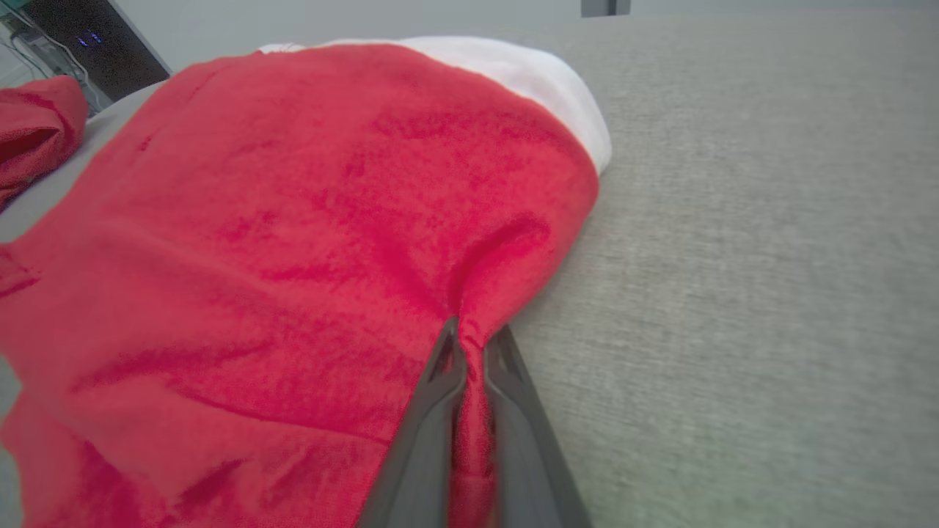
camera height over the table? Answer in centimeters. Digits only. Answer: 9.1
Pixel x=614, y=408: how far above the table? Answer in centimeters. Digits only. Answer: 0.0
